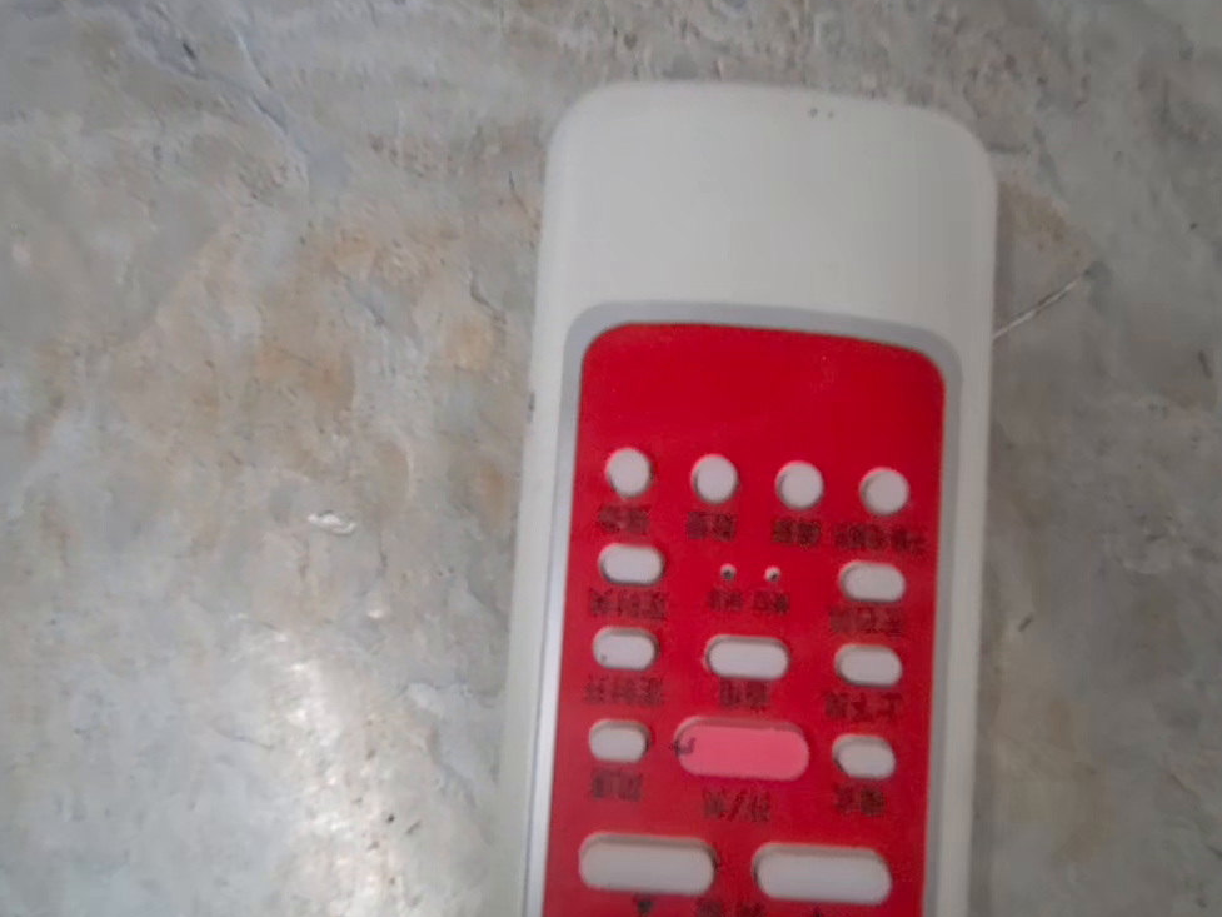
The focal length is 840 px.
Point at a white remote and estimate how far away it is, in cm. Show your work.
Pixel: (741, 697)
Edges: (510, 657), (974, 686)
Apparent span = sqrt((974 - 510)^2 + (686 - 657)^2) = 465 px
Real span ≈ 5.3 cm
Distance = focal length * real span / apparent span = 840 * 5.3 / 465 = 9.6 cm
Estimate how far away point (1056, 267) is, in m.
0.12
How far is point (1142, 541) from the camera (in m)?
0.12
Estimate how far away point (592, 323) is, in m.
0.10
